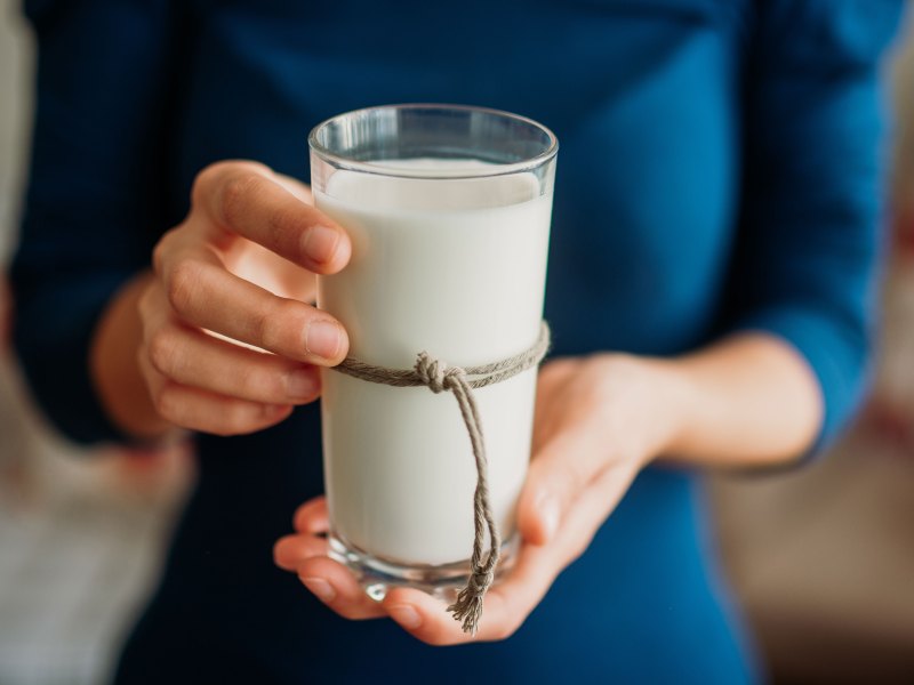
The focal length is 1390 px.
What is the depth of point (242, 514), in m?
0.540
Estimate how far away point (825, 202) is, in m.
0.567
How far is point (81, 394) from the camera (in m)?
0.567
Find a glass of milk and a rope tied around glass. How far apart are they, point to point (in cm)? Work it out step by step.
Glass of milk: pixel (442, 304), depth ≈ 37.9 cm
Rope tied around glass: pixel (472, 421), depth ≈ 38.1 cm
Offset in the image plane ≈ 3.3 cm
Depth offset = 38.1 − 37.9 = 0.2 cm
Total distance = √(offset in the image plane² + depth offset²) = √(3.3² + 0.2²) = 3.3 cm
